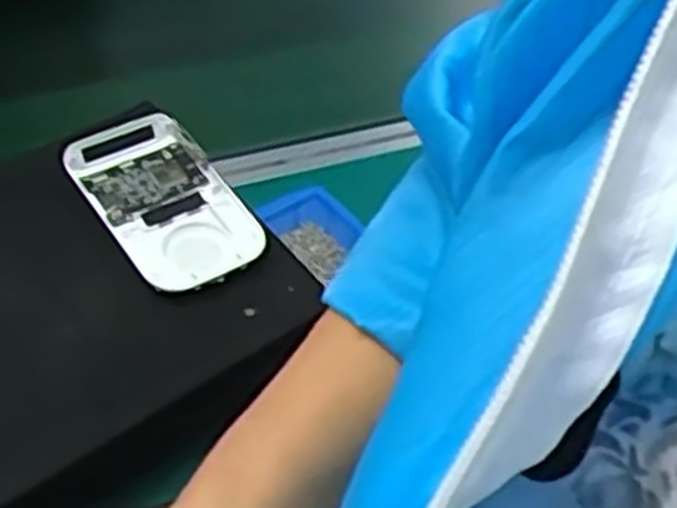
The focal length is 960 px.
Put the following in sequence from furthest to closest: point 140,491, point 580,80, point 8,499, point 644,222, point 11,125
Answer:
point 11,125
point 140,491
point 8,499
point 580,80
point 644,222

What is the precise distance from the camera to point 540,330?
0.150 m

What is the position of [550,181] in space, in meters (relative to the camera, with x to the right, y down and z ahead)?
(0.055, -0.019, 0.252)

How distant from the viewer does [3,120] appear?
118.7cm

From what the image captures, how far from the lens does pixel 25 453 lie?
64.1cm

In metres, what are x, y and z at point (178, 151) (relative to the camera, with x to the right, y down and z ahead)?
(-0.142, -0.091, 0.848)

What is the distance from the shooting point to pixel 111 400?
666 millimetres

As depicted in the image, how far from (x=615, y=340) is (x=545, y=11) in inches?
4.73

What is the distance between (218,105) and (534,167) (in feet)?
3.405

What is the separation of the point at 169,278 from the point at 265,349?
0.095 meters

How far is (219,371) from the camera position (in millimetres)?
670

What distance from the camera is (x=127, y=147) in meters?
0.840

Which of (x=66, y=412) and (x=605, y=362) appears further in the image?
(x=66, y=412)

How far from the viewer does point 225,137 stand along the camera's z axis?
1305 mm

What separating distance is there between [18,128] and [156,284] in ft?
1.885

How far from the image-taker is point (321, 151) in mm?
1031

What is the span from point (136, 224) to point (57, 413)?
17.7cm

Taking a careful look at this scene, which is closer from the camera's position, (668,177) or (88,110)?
(668,177)

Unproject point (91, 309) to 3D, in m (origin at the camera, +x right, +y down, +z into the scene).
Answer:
(-0.187, 0.042, 0.719)

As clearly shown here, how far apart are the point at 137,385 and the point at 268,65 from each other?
66.8 centimetres

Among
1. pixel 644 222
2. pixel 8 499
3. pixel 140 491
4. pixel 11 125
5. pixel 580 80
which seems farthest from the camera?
pixel 11 125

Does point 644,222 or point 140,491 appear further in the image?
point 140,491

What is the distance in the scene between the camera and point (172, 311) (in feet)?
2.349
